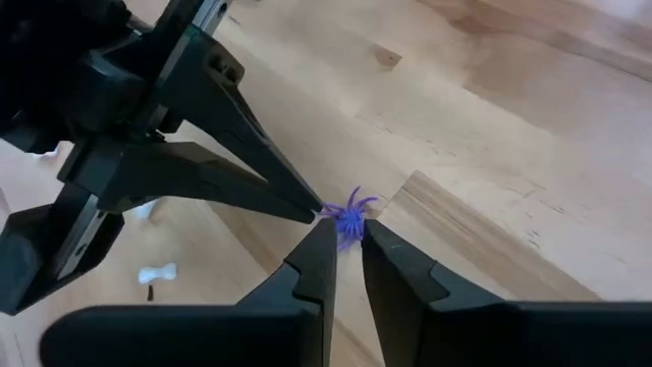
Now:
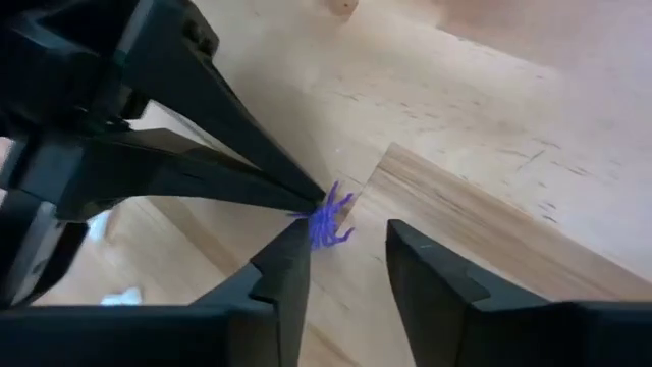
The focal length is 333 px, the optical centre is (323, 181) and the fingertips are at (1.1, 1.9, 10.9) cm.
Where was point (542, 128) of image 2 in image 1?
[535, 174]
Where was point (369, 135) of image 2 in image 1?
[398, 162]
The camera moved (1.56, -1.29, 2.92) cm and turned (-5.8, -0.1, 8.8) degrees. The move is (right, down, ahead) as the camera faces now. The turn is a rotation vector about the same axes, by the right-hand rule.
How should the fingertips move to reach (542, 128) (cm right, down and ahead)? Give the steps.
In image 1: (535, 174)
Lens distortion: small
Without the rotation = (535, 174) rotated by (5.8, 0.1, -8.8) degrees = (532, 107)
Disparity in y = 107 - 128 = -21 px
Pixels from centre = 107 - 181 = -74 px
Depth = (focal length * move down - pixels from centre * move ahead) / disparity = (333 * (-1.29) - (-74) * 2.92) / (-21) = (-429.57 - (-216.08)) / (-21) = -213.49 / (-21) = 10.2 cm
Right of the camera = (x - centre x) * depth / focal length = (542 - 323) * 10.2 / 333 = 6.7 cm
Down from the camera = (y - centre y) * depth / focal length = (128 - 181) * 10.2 / 333 = -1.6 cm
Offset = (right, down, depth) - fingertips = (6.7, -1.6, 10.2) - (1.1, 1.9, 10.9) = (5.6, -3.5, -0.7) cm
Between the fingers? no
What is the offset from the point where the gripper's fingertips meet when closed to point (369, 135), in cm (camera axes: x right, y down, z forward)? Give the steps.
In image 1: (398, 162)
Lens distortion: small
Without the rotation = (398, 162) rotated by (5.8, 0.1, -8.8) degrees = (393, 116)
Disparity in x = 393 - 369 = 24 px
Pixels from centre = 393 - 323 = 70 px
Depth = (focal length * move right - pixels from centre * move ahead) / disparity = (333 * 1.56 - 70 * 2.92) / 24 = (519.48 - 204.4) / 24 = 315.08 / 24 = 13.1 cm
Right of the camera = (x - centre x) * depth / focal length = (369 - 323) * 13.1 / 333 = 1.8 cm
Down from the camera = (y - centre y) * depth / focal length = (135 - 181) * 13.1 / 333 = -1.8 cm
Offset = (right, down, depth) - fingertips = (1.8, -1.8, 13.1) - (1.1, 1.9, 10.9) = (0.7, -3.7, 2.2) cm
Between the fingers? no
